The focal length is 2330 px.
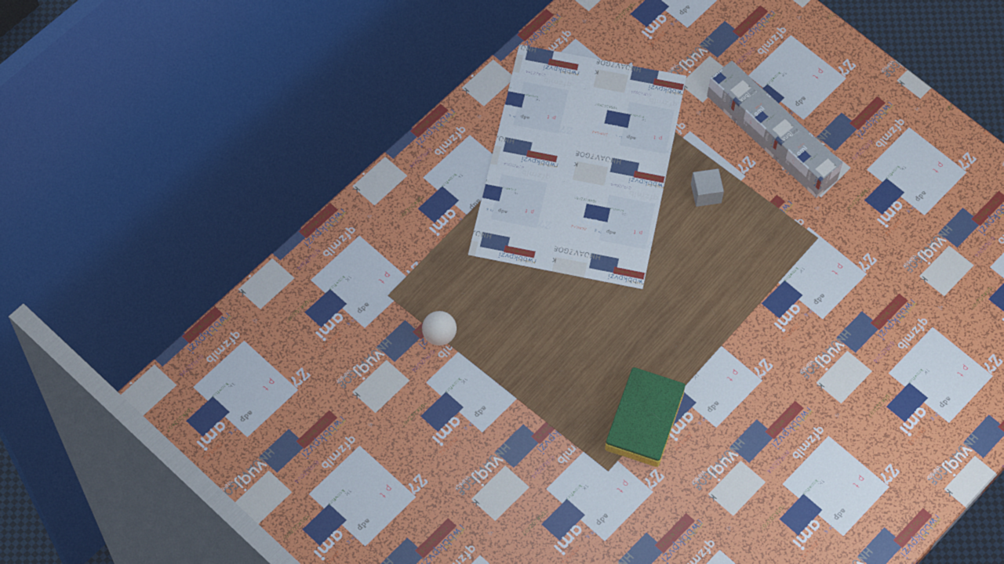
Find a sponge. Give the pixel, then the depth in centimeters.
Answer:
[645, 417], 264.2 centimeters

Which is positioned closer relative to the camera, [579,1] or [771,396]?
[771,396]

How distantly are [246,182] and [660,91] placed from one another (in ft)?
1.871

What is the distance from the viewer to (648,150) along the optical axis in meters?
2.820

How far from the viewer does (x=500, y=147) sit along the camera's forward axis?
2.819m

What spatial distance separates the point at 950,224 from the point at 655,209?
353mm

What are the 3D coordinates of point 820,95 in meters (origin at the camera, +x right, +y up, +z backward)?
(0.391, 0.229, -2.858)

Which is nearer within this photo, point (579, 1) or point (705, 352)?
point (705, 352)

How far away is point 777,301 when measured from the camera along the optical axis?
273.7cm

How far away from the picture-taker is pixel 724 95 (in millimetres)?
2816

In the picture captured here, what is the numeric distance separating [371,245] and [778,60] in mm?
560

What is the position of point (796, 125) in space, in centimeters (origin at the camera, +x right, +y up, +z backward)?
(35.2, 18.7, -278.7)

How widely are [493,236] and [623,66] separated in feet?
0.933

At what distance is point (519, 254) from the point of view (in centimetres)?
275.7

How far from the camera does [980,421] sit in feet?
8.774

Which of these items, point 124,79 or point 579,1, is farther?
point 579,1

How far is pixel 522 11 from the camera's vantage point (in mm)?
3388

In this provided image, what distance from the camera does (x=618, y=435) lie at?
103.62 inches

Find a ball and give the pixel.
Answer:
(439, 328)
